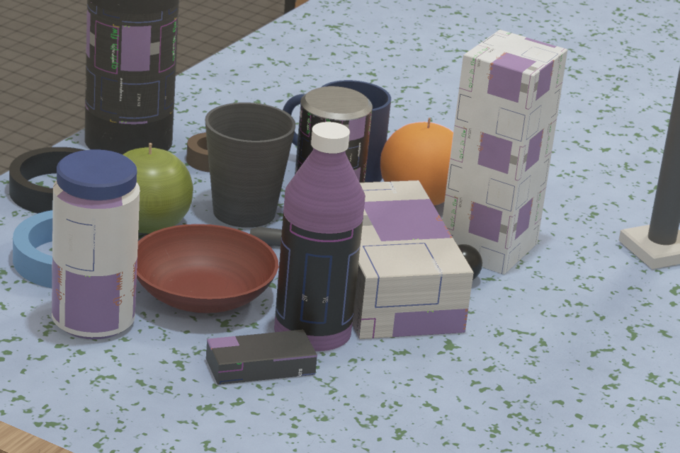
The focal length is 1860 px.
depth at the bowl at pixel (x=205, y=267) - 1.6 m
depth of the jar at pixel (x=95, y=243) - 1.5 m
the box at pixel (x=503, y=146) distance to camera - 1.6 m
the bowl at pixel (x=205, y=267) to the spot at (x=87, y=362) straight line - 0.2 m
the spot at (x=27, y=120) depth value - 3.6 m
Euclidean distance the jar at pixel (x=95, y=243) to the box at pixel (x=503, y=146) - 0.4 m
